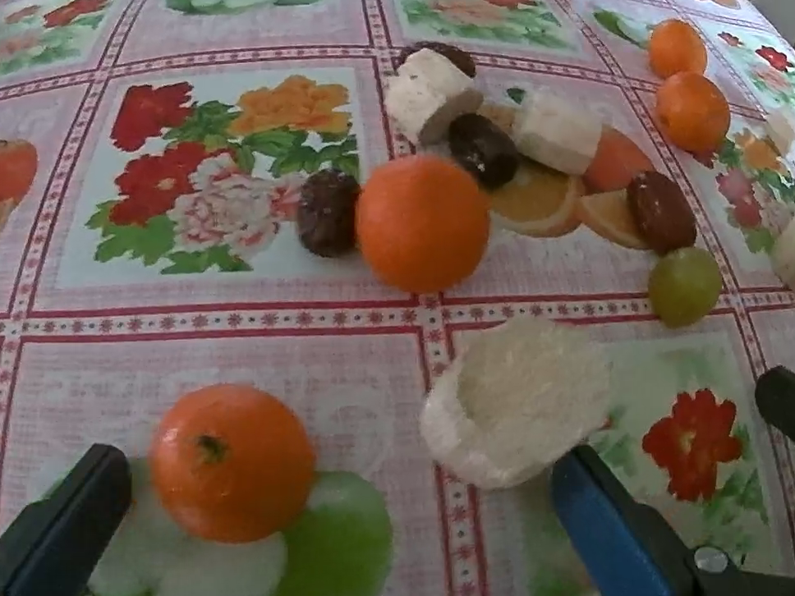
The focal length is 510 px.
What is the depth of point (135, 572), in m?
0.10
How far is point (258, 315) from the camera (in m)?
0.13
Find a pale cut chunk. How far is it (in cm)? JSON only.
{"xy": [527, 391], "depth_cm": 9.6}
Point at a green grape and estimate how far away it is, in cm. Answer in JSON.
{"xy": [682, 283], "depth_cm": 12.5}
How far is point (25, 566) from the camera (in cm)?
6.4
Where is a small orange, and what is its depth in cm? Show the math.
Pixel: (422, 213)
Opposite edges: (422, 154), (422, 293)
Apparent size = 293 - 154 = 139 px
True size ~ 3.5 cm
Depth = focal length * true size / apparent size = 510 * 3.5 / 139 = 12.8 cm
